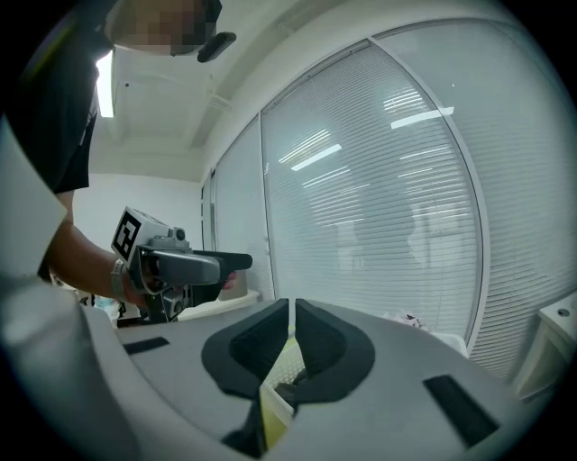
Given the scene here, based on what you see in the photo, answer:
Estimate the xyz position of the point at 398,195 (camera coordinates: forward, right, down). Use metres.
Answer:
(0.447, 0.424, -0.139)

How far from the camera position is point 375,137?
1.568 feet

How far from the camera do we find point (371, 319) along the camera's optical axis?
0.205ft

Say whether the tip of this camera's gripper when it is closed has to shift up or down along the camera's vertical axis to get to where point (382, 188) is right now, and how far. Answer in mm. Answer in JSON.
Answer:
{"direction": "up", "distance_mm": 228}

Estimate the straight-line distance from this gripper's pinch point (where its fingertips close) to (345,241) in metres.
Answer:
0.564

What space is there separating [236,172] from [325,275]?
1.274 meters

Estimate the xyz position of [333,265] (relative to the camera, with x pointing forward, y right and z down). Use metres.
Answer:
(0.647, 0.213, 0.169)

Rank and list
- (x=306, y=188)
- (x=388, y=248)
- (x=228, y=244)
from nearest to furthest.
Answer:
(x=388, y=248) < (x=306, y=188) < (x=228, y=244)

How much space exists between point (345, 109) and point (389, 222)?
2.051 ft

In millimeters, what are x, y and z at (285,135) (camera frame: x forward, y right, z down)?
(845, -33, -673)

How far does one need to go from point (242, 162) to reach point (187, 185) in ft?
6.058

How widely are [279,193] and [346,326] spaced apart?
888 mm

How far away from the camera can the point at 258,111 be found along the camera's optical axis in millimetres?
1048

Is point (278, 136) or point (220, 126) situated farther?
point (220, 126)

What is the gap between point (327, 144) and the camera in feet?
2.101

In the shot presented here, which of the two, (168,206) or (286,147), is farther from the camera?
(168,206)

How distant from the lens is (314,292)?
720 millimetres

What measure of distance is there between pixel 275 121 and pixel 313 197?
2.505ft

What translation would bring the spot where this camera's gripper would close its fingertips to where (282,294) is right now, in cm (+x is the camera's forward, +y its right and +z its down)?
(78.0, -4.4, 38.6)

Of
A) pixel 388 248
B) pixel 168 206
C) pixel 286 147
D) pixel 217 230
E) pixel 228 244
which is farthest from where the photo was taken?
pixel 168 206

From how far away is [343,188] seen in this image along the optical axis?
60.3 centimetres

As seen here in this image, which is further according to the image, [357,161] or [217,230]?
[217,230]

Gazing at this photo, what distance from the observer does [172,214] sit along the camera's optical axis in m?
2.009

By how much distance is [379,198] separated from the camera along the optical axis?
499 millimetres

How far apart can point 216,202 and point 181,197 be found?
1.191 meters

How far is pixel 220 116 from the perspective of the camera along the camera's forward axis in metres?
1.887

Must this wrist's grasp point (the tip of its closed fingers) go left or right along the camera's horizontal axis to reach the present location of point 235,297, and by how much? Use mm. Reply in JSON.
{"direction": "left", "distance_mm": 400}
